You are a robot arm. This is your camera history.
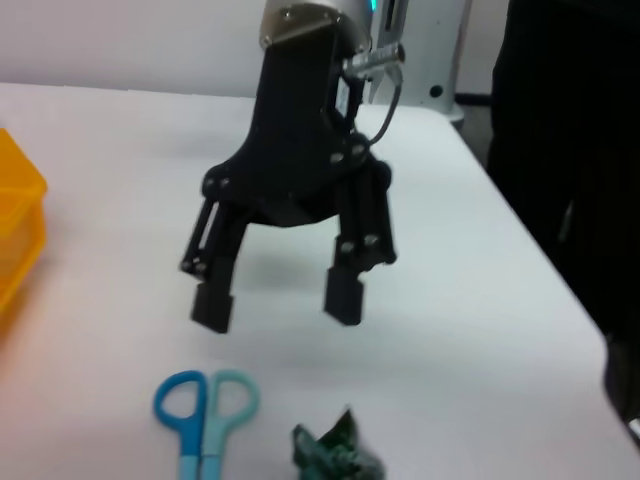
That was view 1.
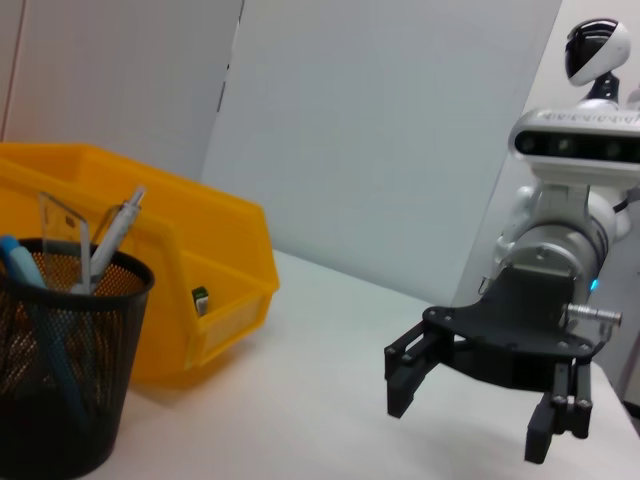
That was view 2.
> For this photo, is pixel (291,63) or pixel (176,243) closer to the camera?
Pixel (176,243).
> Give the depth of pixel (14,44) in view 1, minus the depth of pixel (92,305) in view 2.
14.8in.
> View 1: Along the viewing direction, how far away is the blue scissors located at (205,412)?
12.2in.
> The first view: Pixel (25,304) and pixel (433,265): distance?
10.9in.
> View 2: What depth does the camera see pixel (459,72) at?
31.3in.
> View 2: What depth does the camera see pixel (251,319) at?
19.6in.
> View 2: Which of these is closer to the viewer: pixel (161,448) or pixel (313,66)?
Pixel (161,448).
